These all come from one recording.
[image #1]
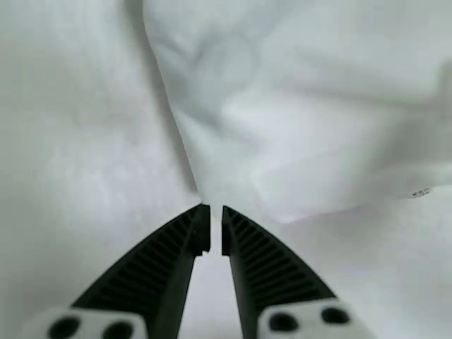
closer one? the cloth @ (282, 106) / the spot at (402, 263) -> The nearer one is the cloth @ (282, 106).
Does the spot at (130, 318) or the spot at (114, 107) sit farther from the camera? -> My answer is the spot at (114, 107).
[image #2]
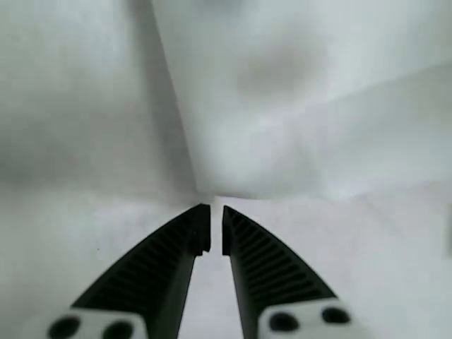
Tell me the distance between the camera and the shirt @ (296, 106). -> Its depth is about 4.4 inches.
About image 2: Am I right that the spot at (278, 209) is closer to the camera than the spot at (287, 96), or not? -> no
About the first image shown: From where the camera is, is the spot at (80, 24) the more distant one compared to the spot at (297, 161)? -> no
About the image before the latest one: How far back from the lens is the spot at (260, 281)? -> Roughly 3.6 inches.
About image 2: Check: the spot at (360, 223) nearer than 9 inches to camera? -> yes
